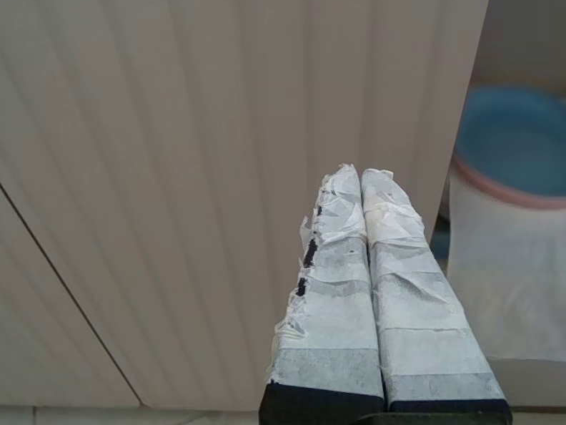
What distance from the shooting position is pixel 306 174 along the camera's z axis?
15.68 inches

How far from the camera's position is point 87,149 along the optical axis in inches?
15.78

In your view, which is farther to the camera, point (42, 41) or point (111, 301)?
point (111, 301)

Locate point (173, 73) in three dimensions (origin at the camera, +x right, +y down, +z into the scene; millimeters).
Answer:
(-78, -101, 342)

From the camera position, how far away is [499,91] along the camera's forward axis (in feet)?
1.95

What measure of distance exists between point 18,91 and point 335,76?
0.24 meters

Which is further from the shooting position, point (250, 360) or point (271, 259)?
point (250, 360)

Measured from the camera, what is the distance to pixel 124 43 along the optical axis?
0.33m

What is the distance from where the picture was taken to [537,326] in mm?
565

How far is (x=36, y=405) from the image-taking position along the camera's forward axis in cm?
85.4

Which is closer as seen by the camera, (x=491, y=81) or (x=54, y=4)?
(x=54, y=4)

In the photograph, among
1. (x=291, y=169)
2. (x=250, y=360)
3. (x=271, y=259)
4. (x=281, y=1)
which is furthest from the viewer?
(x=250, y=360)

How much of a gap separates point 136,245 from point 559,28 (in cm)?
64.2

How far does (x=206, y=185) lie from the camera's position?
1.370ft

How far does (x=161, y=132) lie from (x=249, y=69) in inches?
3.72

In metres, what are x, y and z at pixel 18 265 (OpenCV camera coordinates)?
(-0.289, 0.059, 0.534)

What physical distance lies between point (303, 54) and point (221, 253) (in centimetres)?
23.5

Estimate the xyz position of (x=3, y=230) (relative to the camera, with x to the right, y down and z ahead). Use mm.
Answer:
(-282, 18, 492)

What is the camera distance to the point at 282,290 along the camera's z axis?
52.2cm

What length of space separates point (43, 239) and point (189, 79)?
0.862 feet

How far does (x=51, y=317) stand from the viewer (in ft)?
2.01

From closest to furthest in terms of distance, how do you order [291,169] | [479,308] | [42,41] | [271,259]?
[42,41] < [291,169] < [271,259] < [479,308]

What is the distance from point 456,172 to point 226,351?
38.1 cm
